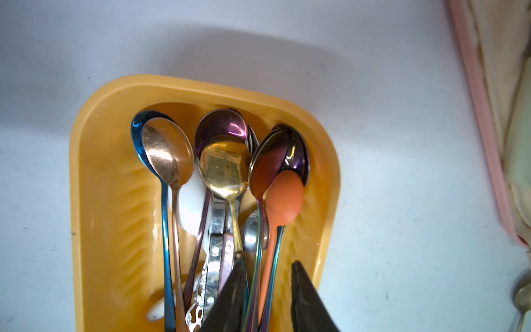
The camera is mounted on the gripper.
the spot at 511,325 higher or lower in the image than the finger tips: lower
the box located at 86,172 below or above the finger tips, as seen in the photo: above
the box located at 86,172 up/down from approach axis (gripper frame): up: 35 mm
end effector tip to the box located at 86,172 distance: 116 mm
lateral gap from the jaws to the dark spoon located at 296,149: right: 21 mm
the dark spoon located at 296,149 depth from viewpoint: 131 mm
